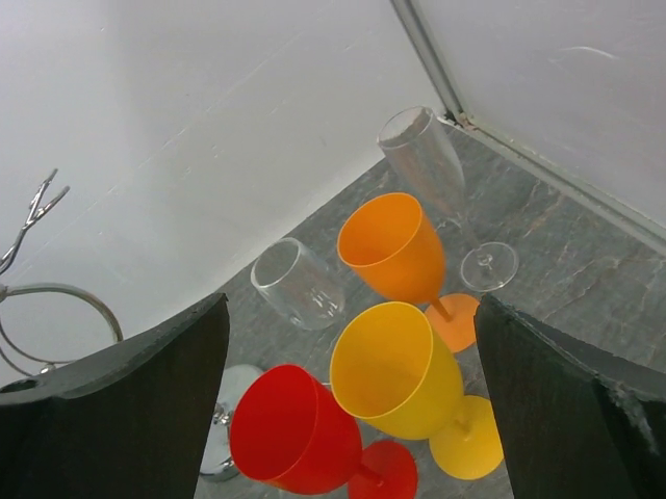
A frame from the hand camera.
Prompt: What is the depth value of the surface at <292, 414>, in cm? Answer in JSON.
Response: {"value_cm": 36.0}

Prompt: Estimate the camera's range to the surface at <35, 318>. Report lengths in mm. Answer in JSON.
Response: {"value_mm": 781}

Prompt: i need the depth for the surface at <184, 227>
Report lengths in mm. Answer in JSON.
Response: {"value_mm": 769}

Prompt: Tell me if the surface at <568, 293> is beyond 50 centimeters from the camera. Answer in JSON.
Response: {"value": false}

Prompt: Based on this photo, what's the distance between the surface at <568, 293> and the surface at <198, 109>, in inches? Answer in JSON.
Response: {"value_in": 21.9}

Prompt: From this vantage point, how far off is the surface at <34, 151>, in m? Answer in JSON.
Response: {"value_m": 0.648}

